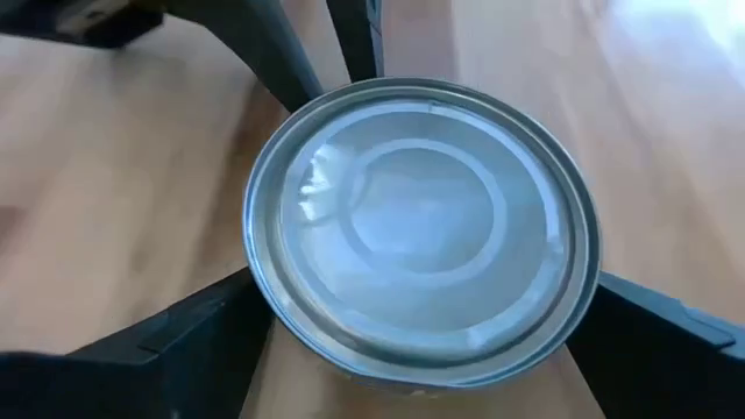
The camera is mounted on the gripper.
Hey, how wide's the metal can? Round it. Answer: 8 cm.
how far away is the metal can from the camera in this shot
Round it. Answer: 8 cm.
